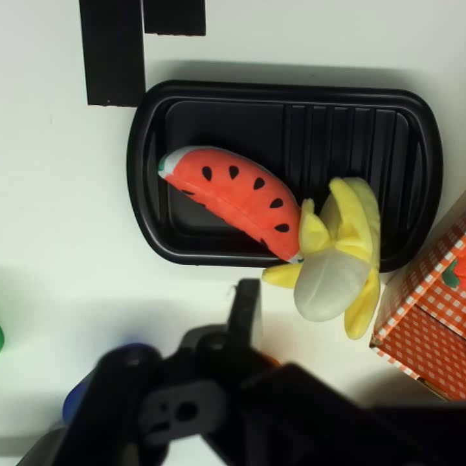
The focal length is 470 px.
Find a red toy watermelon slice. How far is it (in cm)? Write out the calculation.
Pixel: (225, 182)
Opposite edges: (177, 149), (298, 231)
Apparent size = √((298 - 177)² + (231 - 149)²) = 146 px
Physical size ≈ 11.3 cm
Distance = focal length · physical size / apparent size = 470 · 11.3 / 146 = 36.4 cm
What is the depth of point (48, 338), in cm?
47.3
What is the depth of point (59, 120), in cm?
40.7
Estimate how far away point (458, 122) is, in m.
0.400
